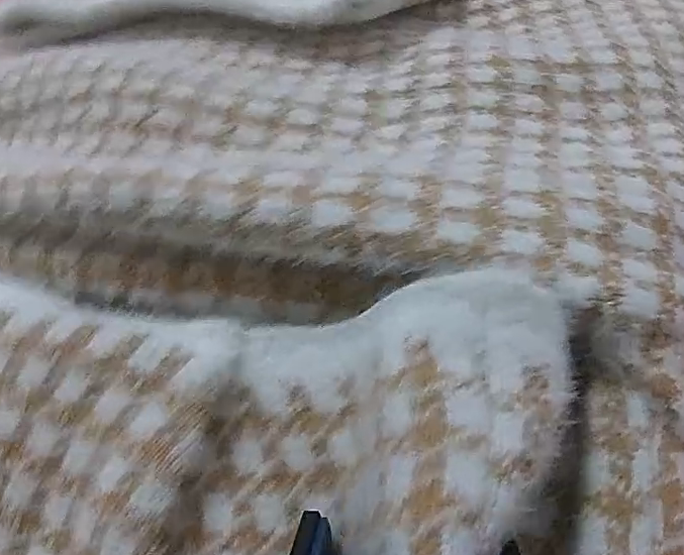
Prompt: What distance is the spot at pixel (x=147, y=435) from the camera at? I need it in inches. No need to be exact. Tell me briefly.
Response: From where the picture was taken, the spot at pixel (x=147, y=435) is about 5 inches away.

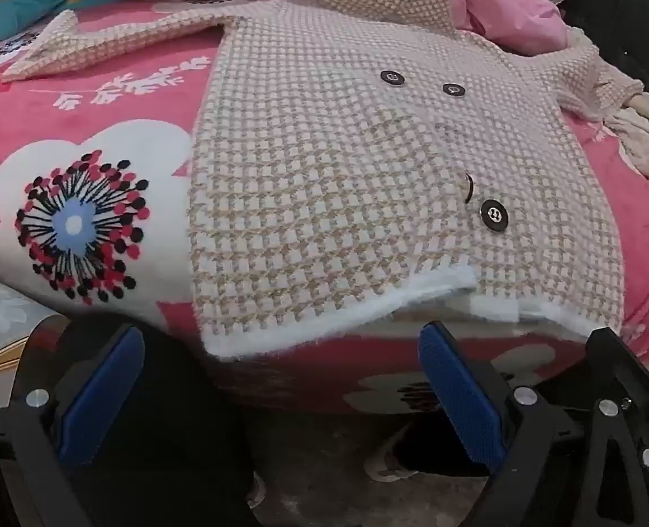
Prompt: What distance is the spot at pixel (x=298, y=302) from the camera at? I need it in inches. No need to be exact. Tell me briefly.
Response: From where the picture was taken, the spot at pixel (x=298, y=302) is about 7 inches away.

